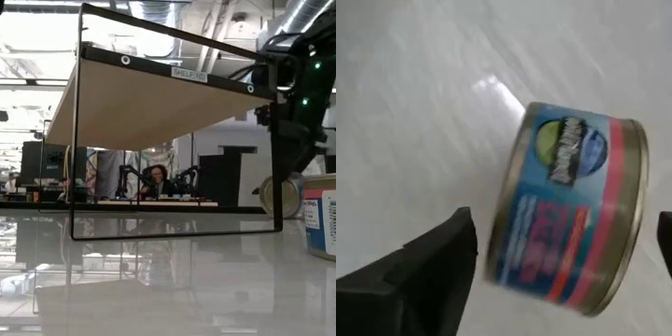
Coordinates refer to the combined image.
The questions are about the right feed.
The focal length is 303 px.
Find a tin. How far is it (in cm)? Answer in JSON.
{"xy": [573, 223], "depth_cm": 8.8}
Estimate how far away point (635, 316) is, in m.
0.18
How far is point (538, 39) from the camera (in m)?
0.18
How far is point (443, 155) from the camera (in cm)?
17.1
